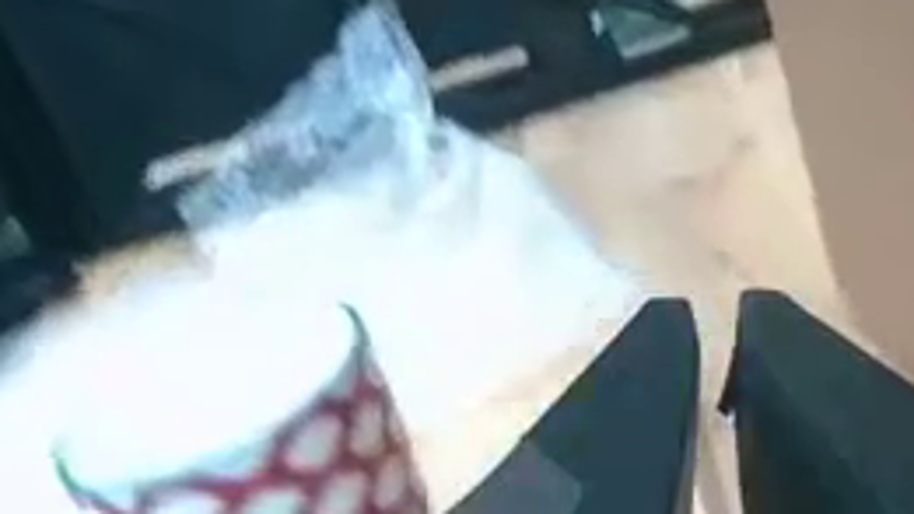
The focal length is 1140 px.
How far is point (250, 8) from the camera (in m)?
0.755
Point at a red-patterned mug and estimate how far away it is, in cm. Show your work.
Position in the image: (232, 463)
Edges: (64, 428), (400, 428)
Apparent span = 400 - 64 = 336 px
Physical span ~ 8.9 cm
Distance = focal length * physical span / apparent span = 1140 * 8.9 / 336 = 30.2 cm
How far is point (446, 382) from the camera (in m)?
0.468
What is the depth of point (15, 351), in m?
0.638
